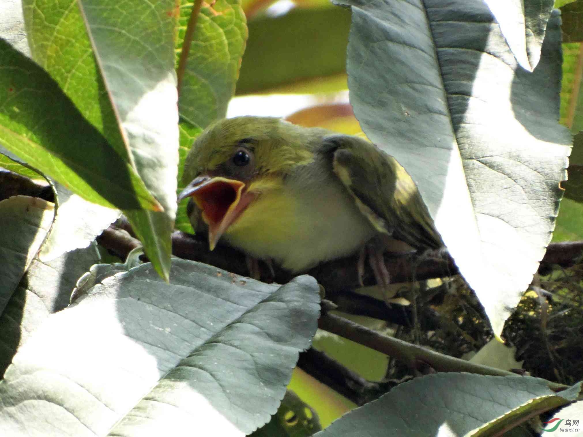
Q1. What's the depth of the nestling bird at (300, 193) in this frame? Measure in inches.
A1. 8.8

Q2. What's the depth of point (453, 233) in this frame? Measure in inches.
A2. 5.4

Q3. What's the depth of point (538, 121) in this frame? Measure in inches.
A3. 6.0

Q4. What's the depth of point (308, 219) in this frame? Measure in inches.
A4. 8.7

Q5. What's the depth of point (136, 29) in this frame? Measure in inches.
A5. 5.4

Q6. Distance of the nestling bird at (300, 193) relative to point (538, 121)? Measure in inches.
A6. 3.2

